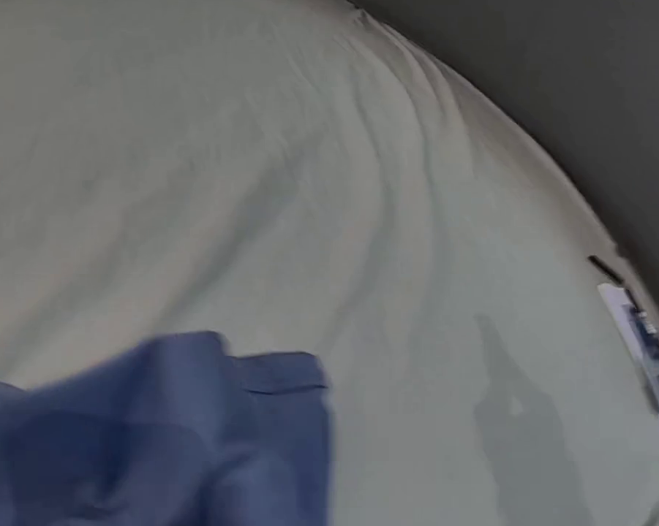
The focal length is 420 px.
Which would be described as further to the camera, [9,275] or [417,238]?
[417,238]

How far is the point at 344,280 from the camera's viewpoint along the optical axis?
27.5 centimetres

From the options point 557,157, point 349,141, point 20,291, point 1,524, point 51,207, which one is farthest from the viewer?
point 557,157

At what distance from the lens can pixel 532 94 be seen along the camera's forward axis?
0.74 metres

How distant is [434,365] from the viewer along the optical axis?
26.0cm

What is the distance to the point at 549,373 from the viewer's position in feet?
1.03

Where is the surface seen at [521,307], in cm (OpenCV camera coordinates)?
(17.4, 3.3, 35.5)

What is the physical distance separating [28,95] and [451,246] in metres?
0.40

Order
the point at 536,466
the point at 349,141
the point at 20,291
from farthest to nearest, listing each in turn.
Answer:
the point at 349,141 → the point at 536,466 → the point at 20,291

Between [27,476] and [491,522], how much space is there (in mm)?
242

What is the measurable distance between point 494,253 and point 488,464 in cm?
21.8

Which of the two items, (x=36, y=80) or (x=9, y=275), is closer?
(x=9, y=275)

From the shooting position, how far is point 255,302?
23.3 centimetres

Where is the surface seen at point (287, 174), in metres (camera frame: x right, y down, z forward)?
(-0.032, -0.072, 0.331)

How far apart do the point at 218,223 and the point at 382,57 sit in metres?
0.60

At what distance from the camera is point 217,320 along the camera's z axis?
0.703 feet

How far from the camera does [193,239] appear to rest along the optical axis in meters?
0.24

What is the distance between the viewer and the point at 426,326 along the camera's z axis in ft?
0.92

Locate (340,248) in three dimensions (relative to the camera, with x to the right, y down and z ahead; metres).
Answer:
(0.008, -0.011, 0.295)

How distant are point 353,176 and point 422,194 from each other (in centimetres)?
7.4

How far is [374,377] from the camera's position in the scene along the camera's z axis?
23.4cm

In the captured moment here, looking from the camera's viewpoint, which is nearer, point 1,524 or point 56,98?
point 1,524

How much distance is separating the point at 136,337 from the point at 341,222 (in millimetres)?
177
